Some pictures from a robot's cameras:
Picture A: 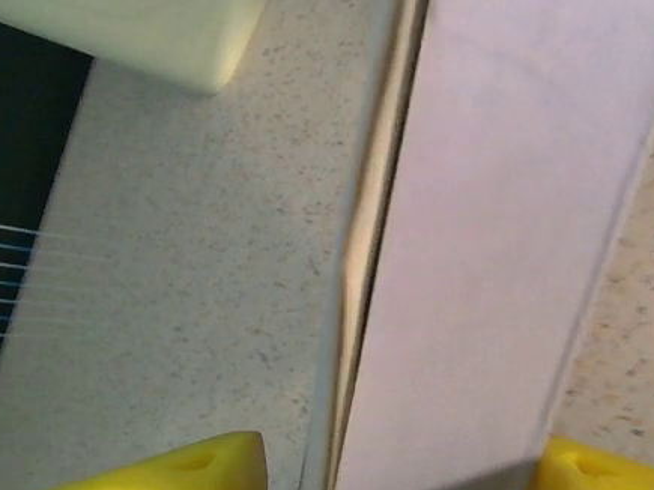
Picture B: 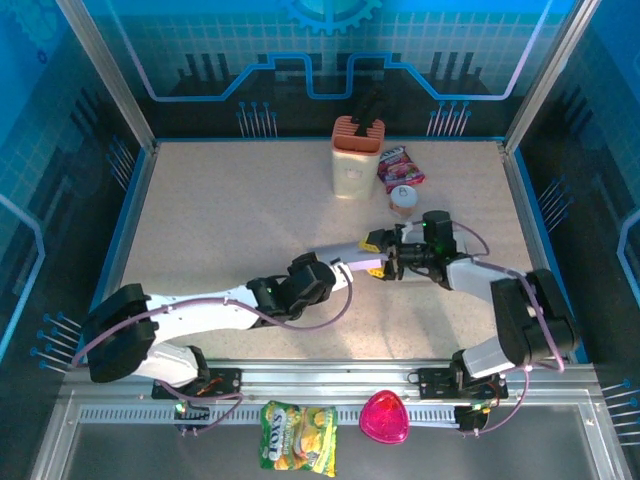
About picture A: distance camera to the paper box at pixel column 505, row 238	6.9 centimetres
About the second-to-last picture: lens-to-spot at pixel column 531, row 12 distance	6.3 centimetres
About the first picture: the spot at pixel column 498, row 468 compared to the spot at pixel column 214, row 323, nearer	The spot at pixel column 498, row 468
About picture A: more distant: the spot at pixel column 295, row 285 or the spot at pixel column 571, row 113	The spot at pixel column 295, row 285
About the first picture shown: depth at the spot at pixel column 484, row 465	8.1 centimetres
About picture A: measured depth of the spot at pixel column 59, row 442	45.7 centimetres
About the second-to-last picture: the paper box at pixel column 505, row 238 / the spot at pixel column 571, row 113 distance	1.6 centimetres
